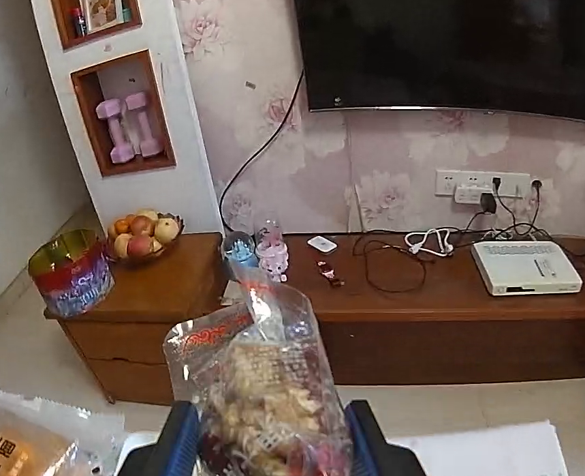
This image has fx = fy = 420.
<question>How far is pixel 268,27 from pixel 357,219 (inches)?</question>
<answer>27.4 in</answer>
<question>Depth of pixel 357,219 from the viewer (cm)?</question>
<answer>142.6 cm</answer>
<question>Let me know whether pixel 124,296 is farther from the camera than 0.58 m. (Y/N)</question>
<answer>Y</answer>
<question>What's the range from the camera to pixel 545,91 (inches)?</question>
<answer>40.6 in</answer>
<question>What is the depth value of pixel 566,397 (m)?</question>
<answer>1.139 m</answer>
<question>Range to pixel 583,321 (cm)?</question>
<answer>103.0 cm</answer>
